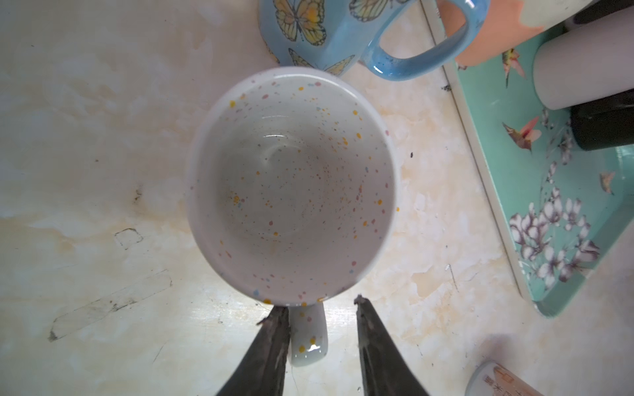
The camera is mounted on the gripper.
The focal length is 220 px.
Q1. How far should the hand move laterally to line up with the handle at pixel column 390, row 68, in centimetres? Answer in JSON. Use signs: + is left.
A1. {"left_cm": -5.7}

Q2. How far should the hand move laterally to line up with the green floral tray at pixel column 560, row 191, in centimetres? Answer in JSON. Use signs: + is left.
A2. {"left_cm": -32.9}

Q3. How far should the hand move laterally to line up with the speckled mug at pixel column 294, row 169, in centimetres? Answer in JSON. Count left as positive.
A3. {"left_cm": 1.8}

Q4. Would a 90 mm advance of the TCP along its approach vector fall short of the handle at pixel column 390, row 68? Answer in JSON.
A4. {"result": true}

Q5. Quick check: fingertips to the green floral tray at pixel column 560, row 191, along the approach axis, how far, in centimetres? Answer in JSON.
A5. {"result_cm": 20.1}

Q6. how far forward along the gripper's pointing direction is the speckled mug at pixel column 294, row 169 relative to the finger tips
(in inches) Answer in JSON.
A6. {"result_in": 3.7}

